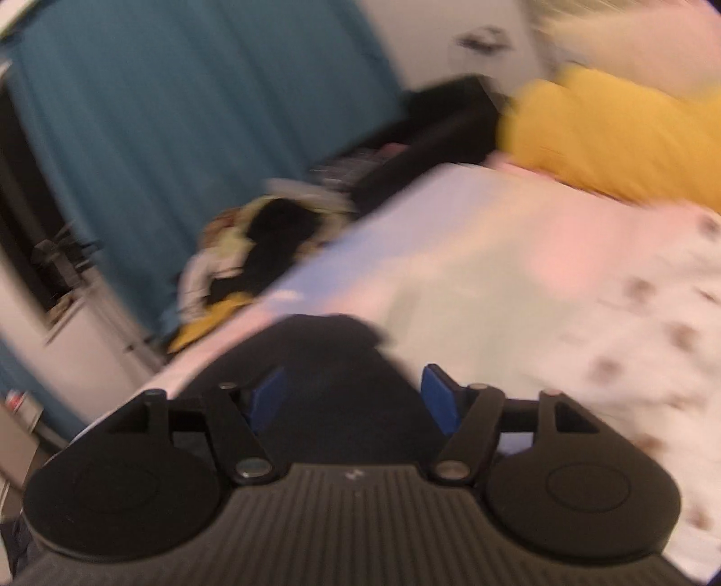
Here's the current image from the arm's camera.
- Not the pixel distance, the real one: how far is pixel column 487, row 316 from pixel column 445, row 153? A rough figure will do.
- 73 cm
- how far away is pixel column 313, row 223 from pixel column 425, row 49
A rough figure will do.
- 94 cm
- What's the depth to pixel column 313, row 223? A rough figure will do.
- 114 cm
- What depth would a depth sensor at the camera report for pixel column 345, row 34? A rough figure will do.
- 128 cm
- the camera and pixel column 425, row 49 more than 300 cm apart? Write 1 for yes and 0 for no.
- 0
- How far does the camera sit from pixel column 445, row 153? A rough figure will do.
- 89 cm
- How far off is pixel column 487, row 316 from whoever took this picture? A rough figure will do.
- 32 cm
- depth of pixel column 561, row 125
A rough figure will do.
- 46 cm
